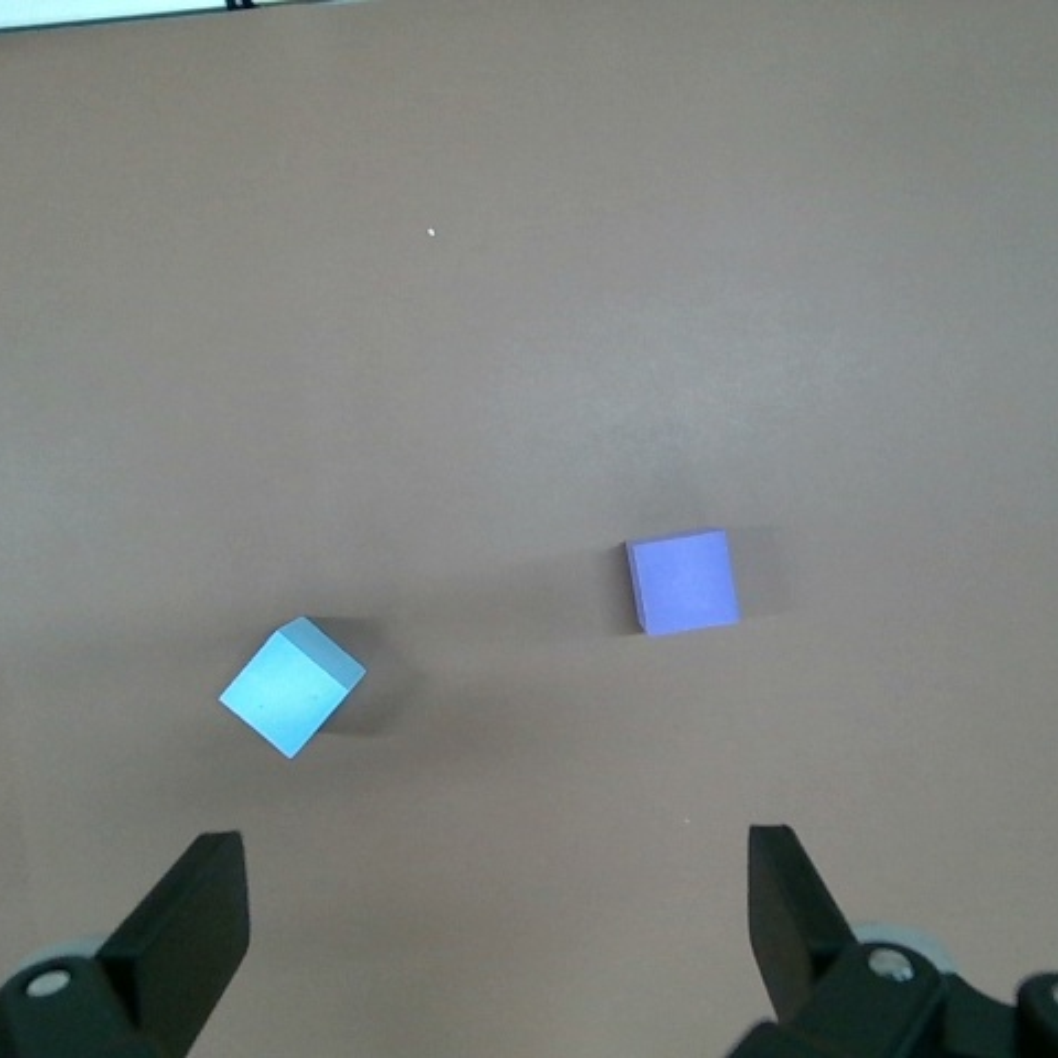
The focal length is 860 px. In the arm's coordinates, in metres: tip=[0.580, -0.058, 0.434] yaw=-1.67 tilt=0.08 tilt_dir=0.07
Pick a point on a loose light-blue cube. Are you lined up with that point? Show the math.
Loose light-blue cube: at (289, 686)
Going straight down, the gripper lands at: (541, 593)
Error right in the picture ≈ -0.160 m
Error up in the picture ≈ -0.051 m
Picture right, in the arm's axes = (cos(yaw), sin(yaw)) = (cos(-1.67), sin(-1.67)) = (-0.099, -0.995)
Picture up, in the arm's axes = (-sin(yaw), cos(yaw)) = (0.995, -0.099)
Move = error right * picture right + error up * picture up = -0.160 * (-0.099, -0.995) + (-0.051) * (0.995, -0.099) = (-0.035, 0.164) m
New position = tip + move = (0.580, -0.058) + (-0.035, 0.164) = (0.545, 0.106) m
Length of the move = sqrt((-0.035)^2 + 0.164^2) = 0.168 m
Lined up (within 0.02 m)? 0.168 >= 0.02, so no
